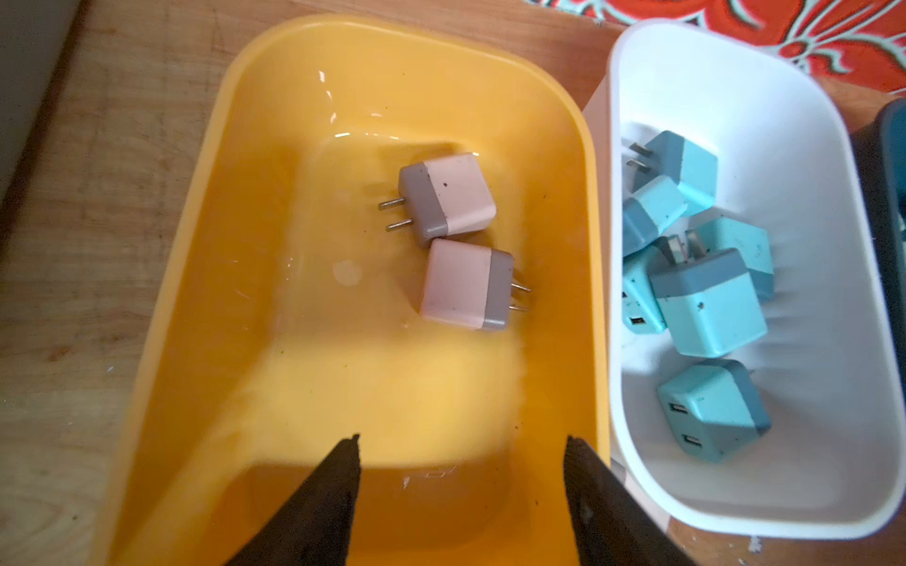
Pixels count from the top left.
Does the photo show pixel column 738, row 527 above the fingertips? No.
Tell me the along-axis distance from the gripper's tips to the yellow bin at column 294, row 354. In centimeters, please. 6.8 cm or so.
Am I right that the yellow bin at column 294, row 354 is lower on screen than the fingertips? No.
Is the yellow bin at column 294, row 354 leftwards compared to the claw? Yes.
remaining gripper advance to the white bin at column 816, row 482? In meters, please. Looks like 0.034 m.
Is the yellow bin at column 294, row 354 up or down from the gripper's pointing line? Go down.
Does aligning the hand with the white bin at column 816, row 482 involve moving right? Yes.
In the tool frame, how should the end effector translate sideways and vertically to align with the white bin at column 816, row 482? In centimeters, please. The gripper should go 17.9 cm to the right and 7.1 cm down.
